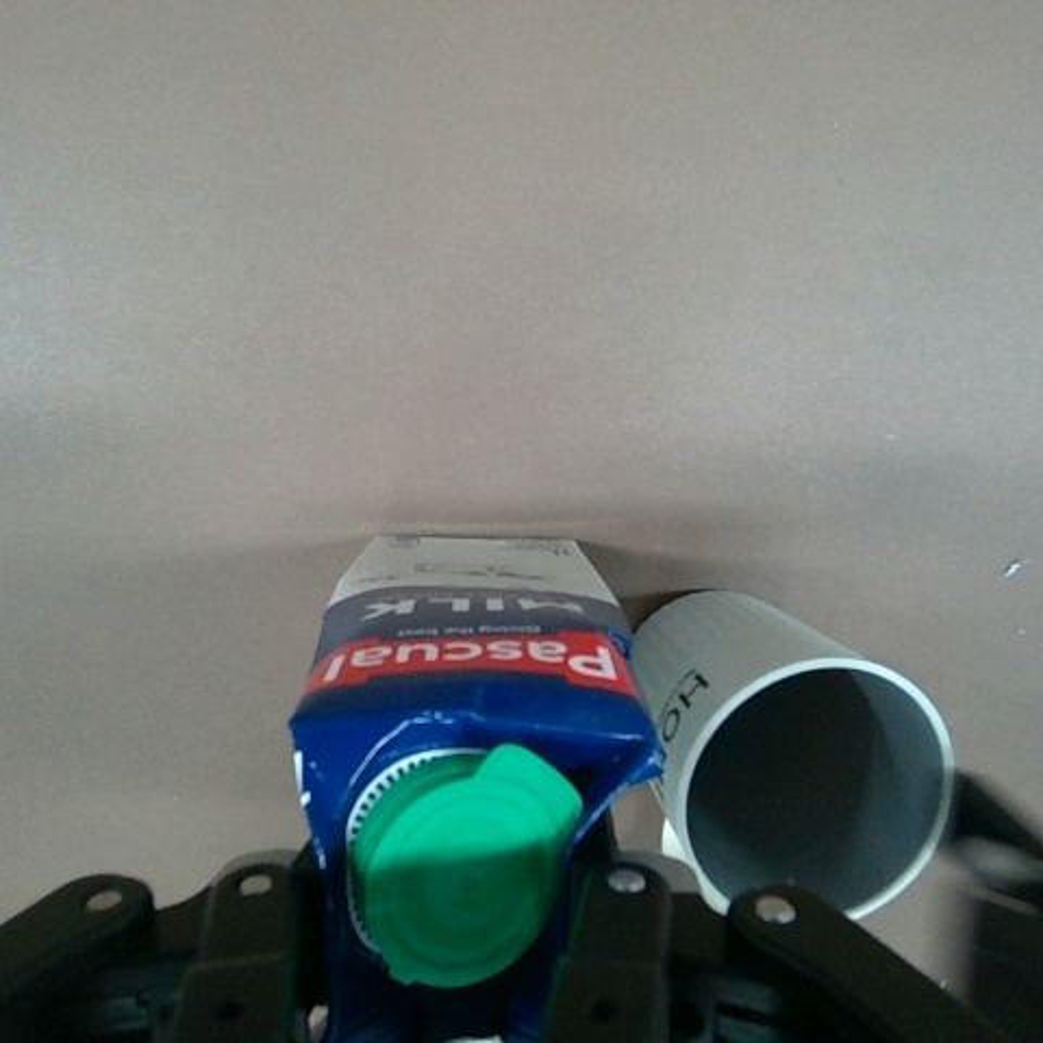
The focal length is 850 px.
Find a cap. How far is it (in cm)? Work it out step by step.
Position in the image: (461, 846)
Edge pixels: (422, 983), (487, 755)
Apparent size = √((487 − 422)² + (983 − 755)²) = 237 px
Physical size ≈ 3.2 cm
Distance from the camera = focal length × physical size / apparent size = 850 × 3.2 / 237 = 11.5 cm
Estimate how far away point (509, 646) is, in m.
0.152
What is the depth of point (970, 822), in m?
0.238
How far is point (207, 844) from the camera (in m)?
0.316
